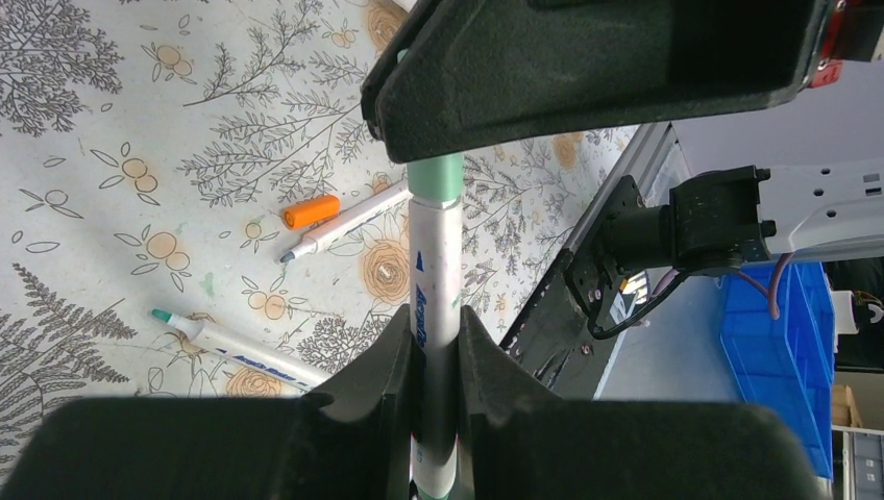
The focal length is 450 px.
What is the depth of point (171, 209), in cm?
21.0
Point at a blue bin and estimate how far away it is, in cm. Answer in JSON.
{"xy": [778, 345], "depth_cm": 62.5}
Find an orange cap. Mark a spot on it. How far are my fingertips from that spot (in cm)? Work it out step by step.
Where the fingertips would meet: pixel (436, 313), depth: about 14.9 cm
Orange cap: pixel (312, 210), depth: about 24.9 cm
Ahead = object depth - fingertip depth = 24.9 - 14.9 = 10.0 cm
Right of the fingertips: about -7.0 cm
Down from the fingertips: about -4.3 cm
Distance = sqrt(ahead^2 + right^2 + down^2) = sqrt(10.0^2 + (-7.0)^2 + (-4.3)^2) = 12.9 cm
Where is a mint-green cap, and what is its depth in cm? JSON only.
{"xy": [435, 177], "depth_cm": 9.3}
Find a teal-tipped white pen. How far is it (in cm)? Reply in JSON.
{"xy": [239, 350], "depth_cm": 21.2}
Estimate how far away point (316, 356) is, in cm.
24.9
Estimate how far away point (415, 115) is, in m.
0.080
